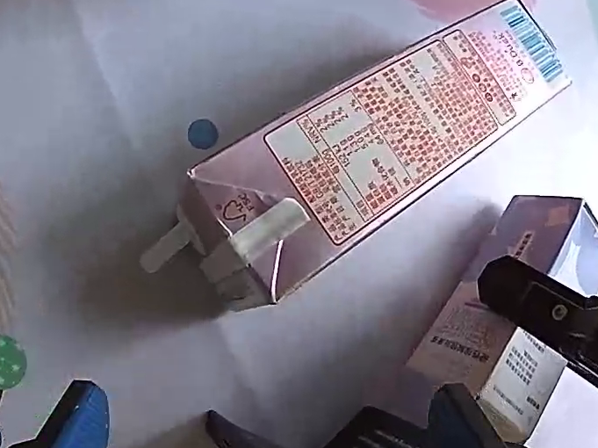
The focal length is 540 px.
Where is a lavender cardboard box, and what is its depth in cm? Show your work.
Pixel: (290, 196)
Endpoints: (310, 102), (393, 216)
Span in the image = √((393 − 310)² + (216 − 102)²) = 141 px
Actual span ≈ 3.6 cm
Distance from the camera = focal length × actual span / span in the image = 540 × 3.6 / 141 = 13.8 cm
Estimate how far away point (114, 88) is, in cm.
17.2
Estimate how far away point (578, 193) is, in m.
0.230
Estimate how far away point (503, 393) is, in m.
0.162
